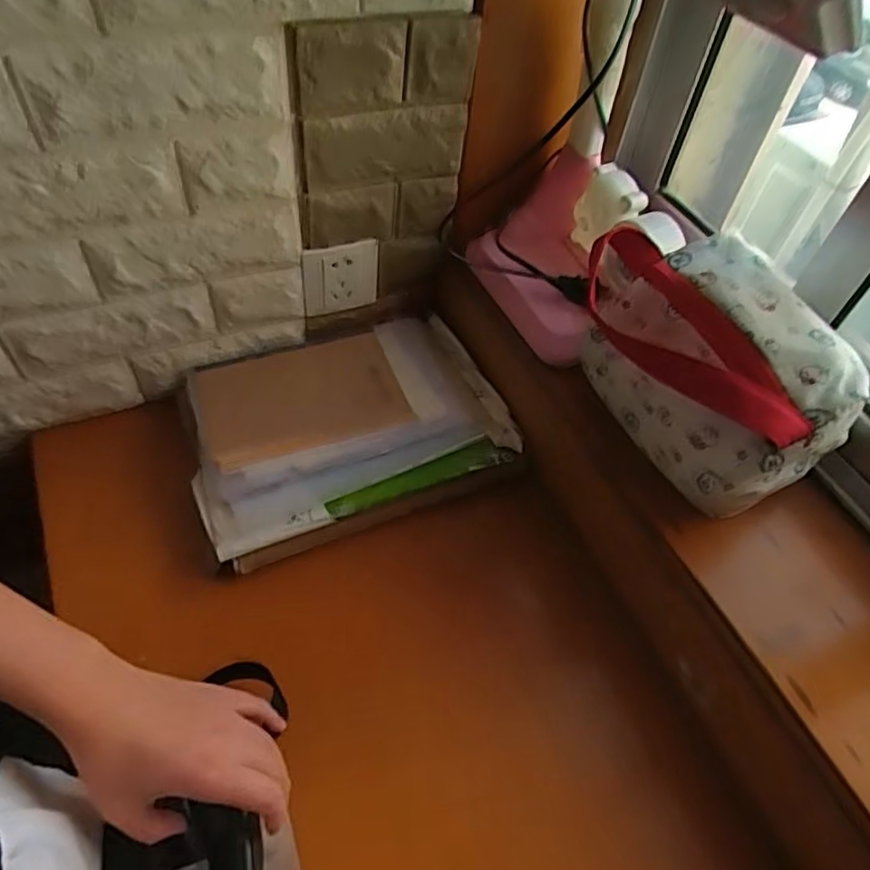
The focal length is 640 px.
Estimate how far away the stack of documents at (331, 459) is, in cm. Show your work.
Edge pixels: (193, 496), (490, 383)
Real size: about 35.6 cm
Apparent size = sqrt((490 - 193)^2 + (496 - 383)^2) = 318 px
Depth = focal length * real size / apparent size = 640 * 35.6 / 318 = 71.6 cm
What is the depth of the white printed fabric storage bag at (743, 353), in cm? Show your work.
Edge pixels: (598, 239), (811, 469)
Real size: about 26.7 cm
Apparent size = sqrt((811 - 598)^2 + (469 - 239)^2) = 313 px
Depth = focal length * real size / apparent size = 640 * 26.7 / 313 = 54.6 cm
